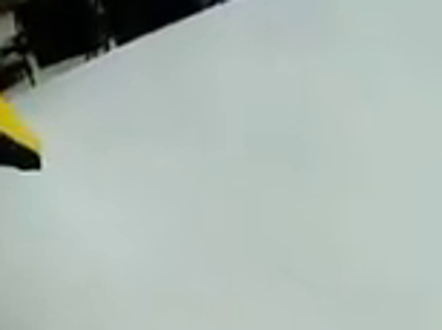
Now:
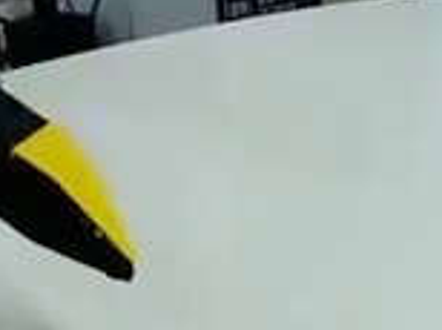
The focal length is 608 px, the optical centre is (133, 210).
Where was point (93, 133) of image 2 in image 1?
[280, 91]
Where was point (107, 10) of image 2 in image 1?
out of view
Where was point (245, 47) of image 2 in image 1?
out of view
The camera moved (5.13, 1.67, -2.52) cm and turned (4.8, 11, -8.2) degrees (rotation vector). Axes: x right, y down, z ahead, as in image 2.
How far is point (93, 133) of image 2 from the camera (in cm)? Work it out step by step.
In image 1: (280, 91)
Lens distortion: too large to triangulate
Depth ≈ 38.8 cm
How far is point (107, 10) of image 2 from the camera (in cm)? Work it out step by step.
In image 1: out of view, so can't triangulate
Depth ≈ 244.3 cm
